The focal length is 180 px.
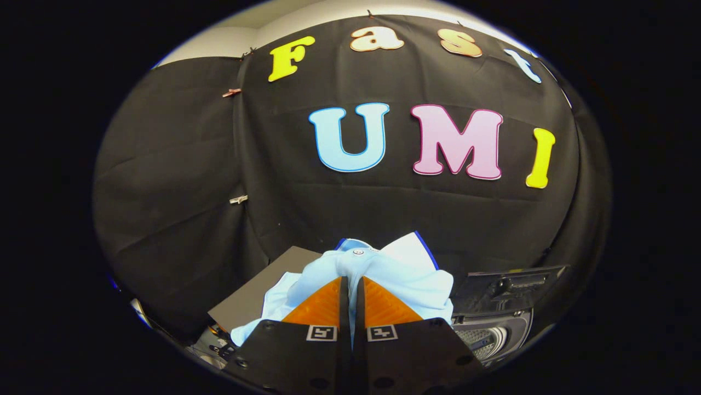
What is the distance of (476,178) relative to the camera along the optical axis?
57.9 cm

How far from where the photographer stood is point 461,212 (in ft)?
2.13

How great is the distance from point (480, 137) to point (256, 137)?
3.586ft

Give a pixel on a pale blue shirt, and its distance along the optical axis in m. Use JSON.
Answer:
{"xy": [378, 269], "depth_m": 0.146}

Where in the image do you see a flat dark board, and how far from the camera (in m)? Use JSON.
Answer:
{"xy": [257, 297], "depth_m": 0.266}

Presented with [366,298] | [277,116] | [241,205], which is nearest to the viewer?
[366,298]

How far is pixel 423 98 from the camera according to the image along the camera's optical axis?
1.726 feet

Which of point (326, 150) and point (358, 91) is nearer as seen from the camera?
point (358, 91)

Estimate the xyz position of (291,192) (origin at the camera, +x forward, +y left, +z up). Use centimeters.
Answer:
(88.4, 33.5, 4.9)

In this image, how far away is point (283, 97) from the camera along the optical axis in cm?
67.6

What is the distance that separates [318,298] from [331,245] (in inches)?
34.51

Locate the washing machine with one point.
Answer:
(496, 329)

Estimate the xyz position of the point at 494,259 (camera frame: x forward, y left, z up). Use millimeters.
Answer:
(659, -740, -358)

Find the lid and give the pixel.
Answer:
[510,287]

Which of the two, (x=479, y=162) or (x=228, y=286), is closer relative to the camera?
(x=479, y=162)

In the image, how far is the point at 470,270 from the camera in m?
0.73

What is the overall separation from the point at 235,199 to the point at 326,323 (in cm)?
106.1

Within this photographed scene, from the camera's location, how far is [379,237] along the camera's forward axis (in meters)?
0.82

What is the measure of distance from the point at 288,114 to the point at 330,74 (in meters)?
0.30

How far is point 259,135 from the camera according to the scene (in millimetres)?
803

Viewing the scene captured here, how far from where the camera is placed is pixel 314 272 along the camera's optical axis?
154 mm
